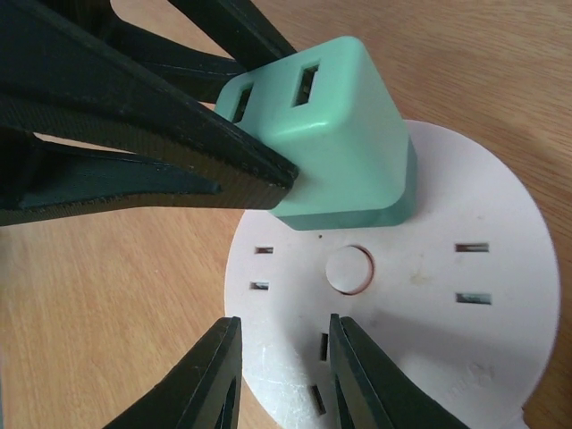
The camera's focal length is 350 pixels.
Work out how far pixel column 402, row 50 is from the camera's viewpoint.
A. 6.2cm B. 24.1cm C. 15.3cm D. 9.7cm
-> C.
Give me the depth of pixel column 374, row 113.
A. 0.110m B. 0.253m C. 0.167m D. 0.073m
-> D.
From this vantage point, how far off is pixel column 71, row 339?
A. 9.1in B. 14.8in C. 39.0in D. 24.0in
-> A.
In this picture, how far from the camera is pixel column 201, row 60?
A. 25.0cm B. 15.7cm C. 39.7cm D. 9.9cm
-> D.
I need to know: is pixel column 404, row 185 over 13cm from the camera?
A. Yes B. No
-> B.
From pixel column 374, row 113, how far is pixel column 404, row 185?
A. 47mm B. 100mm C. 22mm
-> C.
